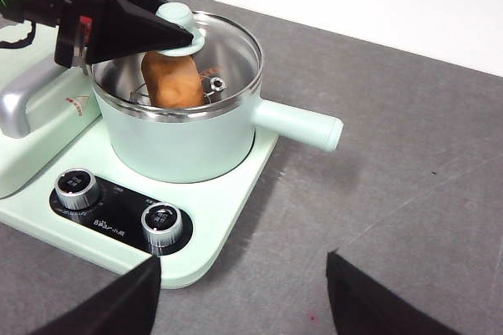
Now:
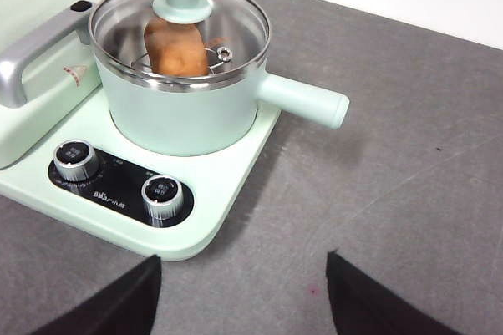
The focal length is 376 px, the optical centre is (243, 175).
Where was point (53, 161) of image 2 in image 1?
[54, 190]
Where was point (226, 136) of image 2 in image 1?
[225, 163]
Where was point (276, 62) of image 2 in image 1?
[273, 89]
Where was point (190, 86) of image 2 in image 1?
[187, 116]
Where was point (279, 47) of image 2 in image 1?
[276, 74]
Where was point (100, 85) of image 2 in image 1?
[101, 115]
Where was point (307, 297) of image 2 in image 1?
[306, 324]
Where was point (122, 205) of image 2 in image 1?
[122, 233]
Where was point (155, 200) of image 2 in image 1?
[155, 228]
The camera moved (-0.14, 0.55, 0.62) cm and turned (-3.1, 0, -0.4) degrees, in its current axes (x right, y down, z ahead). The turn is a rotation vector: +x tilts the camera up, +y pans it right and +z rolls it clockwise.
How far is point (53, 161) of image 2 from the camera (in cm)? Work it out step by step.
In image 1: (54, 190)
Lens distortion: small
Without the rotation = (54, 190) rotated by (3.1, 0, 0.4) degrees = (54, 168)
Disparity in y = 168 − 161 = 7 px, too small to triangulate
Estimated depth ≈ 34.2 cm
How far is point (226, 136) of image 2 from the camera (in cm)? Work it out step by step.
In image 1: (225, 163)
Lens distortion: small
Without the rotation = (225, 163) rotated by (3.1, 0, 0.4) degrees = (225, 142)
Disparity in y = 142 − 136 = 6 px, too small to triangulate
Estimated depth ≈ 36.6 cm
